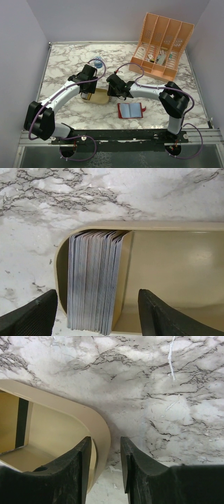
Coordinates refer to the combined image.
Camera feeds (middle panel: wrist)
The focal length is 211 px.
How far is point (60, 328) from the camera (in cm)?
26.1
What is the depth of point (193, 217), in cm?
19.8
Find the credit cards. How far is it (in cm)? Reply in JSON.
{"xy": [92, 282], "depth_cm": 16.7}
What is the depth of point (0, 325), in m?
0.083
